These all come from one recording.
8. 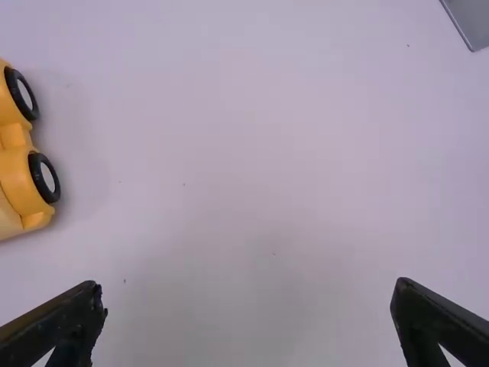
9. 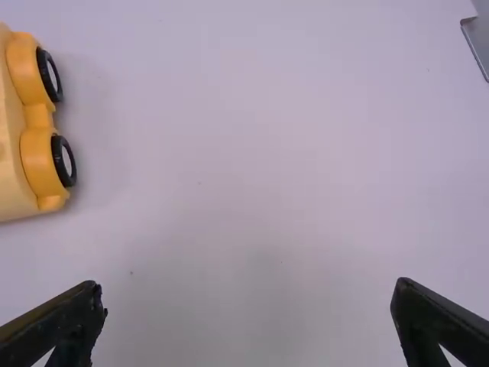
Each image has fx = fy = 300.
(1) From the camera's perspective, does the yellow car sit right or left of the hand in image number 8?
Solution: Left
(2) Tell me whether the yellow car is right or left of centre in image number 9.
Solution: Left
